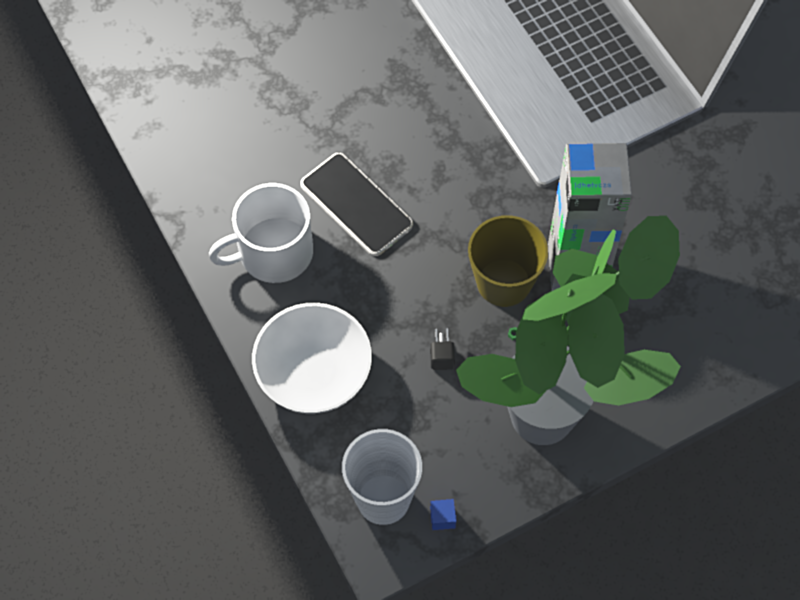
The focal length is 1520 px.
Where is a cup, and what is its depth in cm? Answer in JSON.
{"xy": [382, 474], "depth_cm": 169.9}
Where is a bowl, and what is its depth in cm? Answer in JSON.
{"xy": [311, 358], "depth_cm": 176.4}
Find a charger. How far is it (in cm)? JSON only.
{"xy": [442, 353], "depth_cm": 173.8}
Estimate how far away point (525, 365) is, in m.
1.493
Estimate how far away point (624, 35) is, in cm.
195.1
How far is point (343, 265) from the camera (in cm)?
182.2
